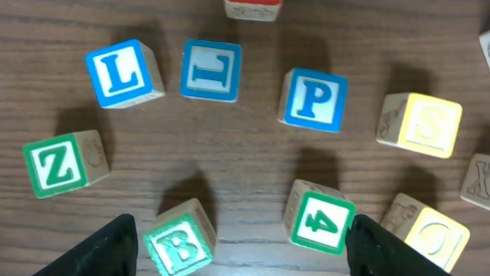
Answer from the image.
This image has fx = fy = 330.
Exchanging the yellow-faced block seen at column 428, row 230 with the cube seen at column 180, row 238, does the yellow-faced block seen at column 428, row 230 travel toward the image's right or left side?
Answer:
Left.
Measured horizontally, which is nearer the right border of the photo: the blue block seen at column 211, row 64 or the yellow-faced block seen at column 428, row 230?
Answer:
The yellow-faced block.
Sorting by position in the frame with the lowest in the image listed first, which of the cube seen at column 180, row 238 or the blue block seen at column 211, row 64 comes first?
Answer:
The cube.
